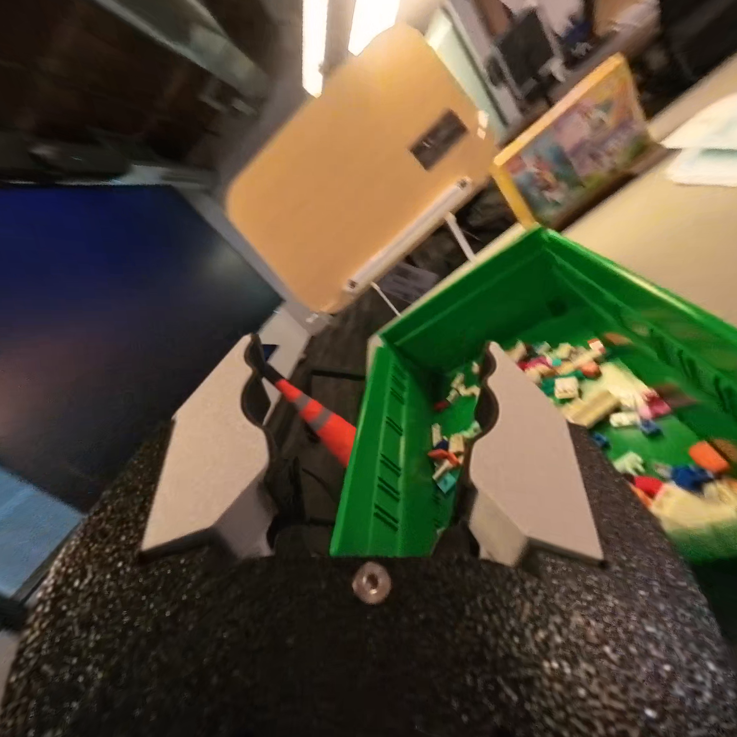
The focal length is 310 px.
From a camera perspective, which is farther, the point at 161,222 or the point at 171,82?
the point at 171,82

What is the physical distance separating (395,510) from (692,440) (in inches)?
7.59

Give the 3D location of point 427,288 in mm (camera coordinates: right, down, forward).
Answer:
(470, -631, 2449)

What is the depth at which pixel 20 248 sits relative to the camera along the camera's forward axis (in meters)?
1.013

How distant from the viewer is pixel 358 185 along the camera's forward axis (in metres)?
0.426

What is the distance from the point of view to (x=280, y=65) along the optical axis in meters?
3.868

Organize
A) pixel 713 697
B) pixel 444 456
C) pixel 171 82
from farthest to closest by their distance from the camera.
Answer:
pixel 171 82, pixel 444 456, pixel 713 697

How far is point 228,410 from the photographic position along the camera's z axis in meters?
0.089

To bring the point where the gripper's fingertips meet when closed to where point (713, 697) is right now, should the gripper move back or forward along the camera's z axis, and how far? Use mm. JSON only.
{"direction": "back", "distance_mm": 110}

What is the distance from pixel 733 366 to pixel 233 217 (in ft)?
1.704

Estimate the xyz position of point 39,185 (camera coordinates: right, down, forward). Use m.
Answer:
(-1.272, -0.709, 1.196)

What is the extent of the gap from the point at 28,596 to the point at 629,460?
260.3 cm

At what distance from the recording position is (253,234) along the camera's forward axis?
45.1cm

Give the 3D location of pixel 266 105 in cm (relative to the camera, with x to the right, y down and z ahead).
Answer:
(-135.3, -347.4, 408.9)

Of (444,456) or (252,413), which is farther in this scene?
(444,456)

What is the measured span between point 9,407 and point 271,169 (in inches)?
37.09

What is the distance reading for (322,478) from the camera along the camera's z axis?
6.426 ft

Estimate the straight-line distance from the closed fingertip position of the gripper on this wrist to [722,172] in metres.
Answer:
0.462

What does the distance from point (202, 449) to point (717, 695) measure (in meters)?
0.099

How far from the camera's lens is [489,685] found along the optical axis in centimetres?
4.0

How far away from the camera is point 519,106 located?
2.647 m

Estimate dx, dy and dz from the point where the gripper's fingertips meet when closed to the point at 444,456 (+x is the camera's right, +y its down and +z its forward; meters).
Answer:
(0.075, 0.102, 0.154)

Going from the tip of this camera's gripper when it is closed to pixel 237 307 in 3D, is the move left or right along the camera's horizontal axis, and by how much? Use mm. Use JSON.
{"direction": "left", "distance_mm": 745}

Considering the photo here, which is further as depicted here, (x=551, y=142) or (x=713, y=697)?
(x=551, y=142)

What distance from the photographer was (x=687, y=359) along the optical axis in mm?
152

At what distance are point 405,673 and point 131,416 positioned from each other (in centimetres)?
125.0

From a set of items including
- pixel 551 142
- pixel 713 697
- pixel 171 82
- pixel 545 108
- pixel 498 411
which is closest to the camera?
pixel 713 697
